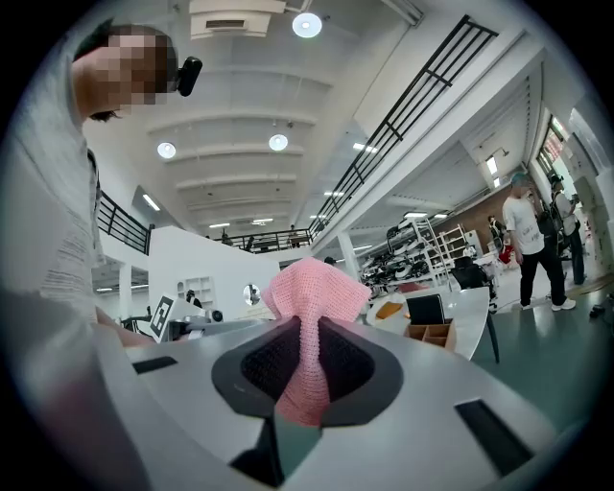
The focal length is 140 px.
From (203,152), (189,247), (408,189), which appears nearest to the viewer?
(408,189)

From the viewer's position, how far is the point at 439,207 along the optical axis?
4.01m

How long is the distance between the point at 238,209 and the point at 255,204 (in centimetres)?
100.6

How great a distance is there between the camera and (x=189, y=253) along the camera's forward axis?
10.899 ft

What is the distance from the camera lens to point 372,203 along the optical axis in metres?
2.85

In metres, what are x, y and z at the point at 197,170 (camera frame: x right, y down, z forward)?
(-4.537, -3.075, 4.593)

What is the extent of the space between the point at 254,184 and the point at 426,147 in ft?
20.83

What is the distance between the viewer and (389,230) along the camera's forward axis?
2.73 m

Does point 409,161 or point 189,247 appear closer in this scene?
point 409,161

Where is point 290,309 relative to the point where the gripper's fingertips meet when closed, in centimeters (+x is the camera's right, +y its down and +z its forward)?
(-0.8, -0.3, 0.3)

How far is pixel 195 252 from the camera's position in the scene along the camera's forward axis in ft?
11.16

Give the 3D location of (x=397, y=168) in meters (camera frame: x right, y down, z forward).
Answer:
(1.526, -1.352, 2.109)

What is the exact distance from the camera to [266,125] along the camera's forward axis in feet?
13.09

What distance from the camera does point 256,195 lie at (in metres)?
6.71

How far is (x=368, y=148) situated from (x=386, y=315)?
357.5cm

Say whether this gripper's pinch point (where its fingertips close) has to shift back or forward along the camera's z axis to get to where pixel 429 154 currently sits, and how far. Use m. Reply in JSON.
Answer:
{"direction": "forward", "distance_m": 1.441}

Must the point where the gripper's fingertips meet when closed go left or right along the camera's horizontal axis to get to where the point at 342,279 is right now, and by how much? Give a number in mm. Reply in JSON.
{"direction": "right", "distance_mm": 36}

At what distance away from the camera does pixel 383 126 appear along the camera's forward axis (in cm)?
224.3

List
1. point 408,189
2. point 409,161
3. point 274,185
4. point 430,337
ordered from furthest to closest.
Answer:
point 274,185, point 408,189, point 409,161, point 430,337

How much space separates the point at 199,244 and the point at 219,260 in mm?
775

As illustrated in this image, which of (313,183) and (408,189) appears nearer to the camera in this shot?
(408,189)

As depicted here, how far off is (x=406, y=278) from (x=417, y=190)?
2319 millimetres

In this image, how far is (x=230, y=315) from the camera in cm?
323.5

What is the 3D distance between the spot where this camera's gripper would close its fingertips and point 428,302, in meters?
0.64

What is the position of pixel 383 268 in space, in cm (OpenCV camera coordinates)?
(179.0, 55.4, 327.9)

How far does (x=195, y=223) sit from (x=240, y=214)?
2685 millimetres

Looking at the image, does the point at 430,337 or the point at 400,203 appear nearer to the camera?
the point at 430,337
